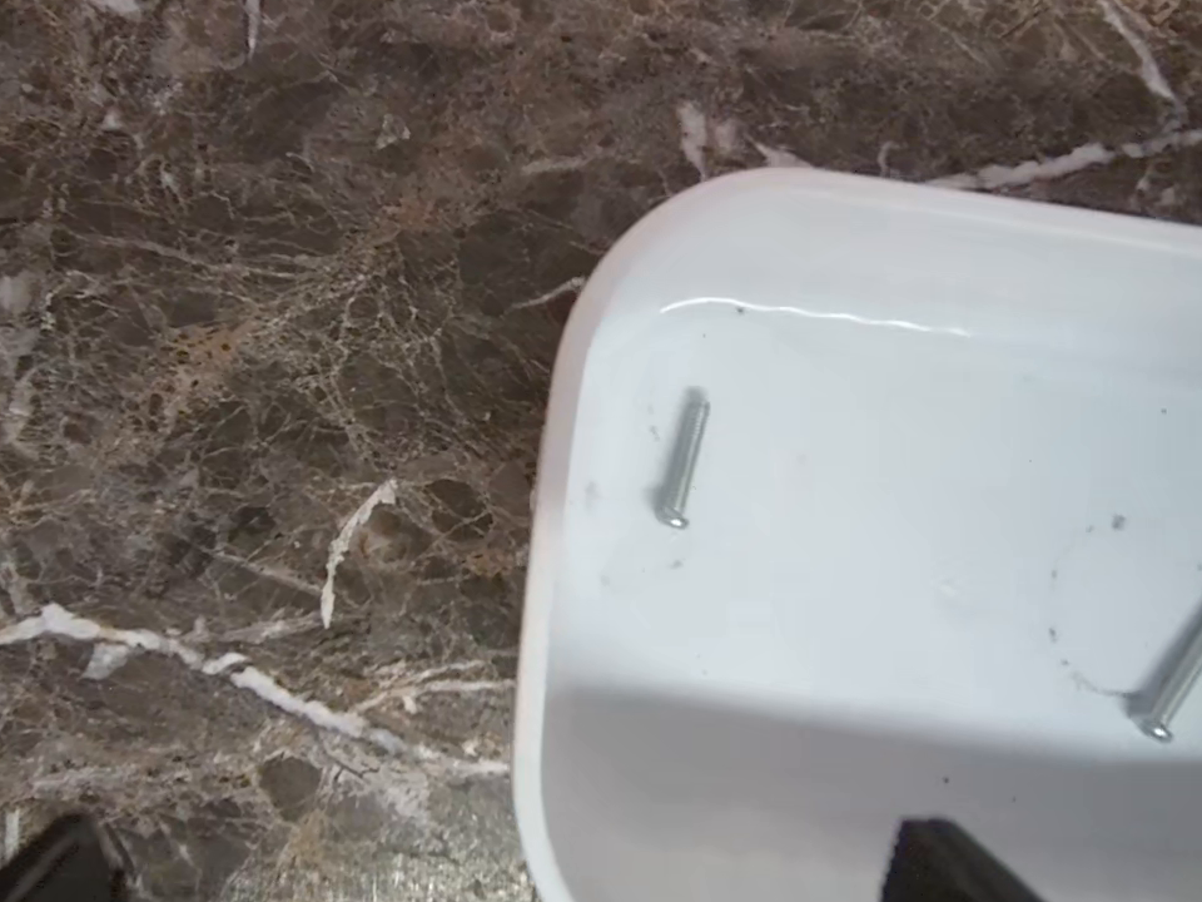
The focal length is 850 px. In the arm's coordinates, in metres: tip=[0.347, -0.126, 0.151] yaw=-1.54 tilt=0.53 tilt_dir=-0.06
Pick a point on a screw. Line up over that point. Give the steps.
Screw: pixel (693, 410)
Spot straight below the gripper: (478, 612)
Error right in the picture ≈ 0.061 m
Error up in the picture ≈ 0.052 m
Picture right, in the arm's axes = (cos(yaw), sin(yaw)) = (cos(-1.54), sin(-1.54)) = (0.031, -1.000)
Picture up, in the arm's axes = (-sin(yaw), cos(yaw)) = (1.000, 0.031)
Move = error right * picture right + error up * picture up = 0.061 * (0.031, -1.000) + 0.052 * (1.000, 0.031) = (0.054, -0.059) m
Goal = tip + move = (0.347, -0.126) + (0.054, -0.059) = (0.401, -0.185) m
Distance to move = sqrt(0.054^2 + (-0.059)^2) = 0.080 m
Lined up before the move (within 0.02 m)? 0.080 >= 0.02, so no
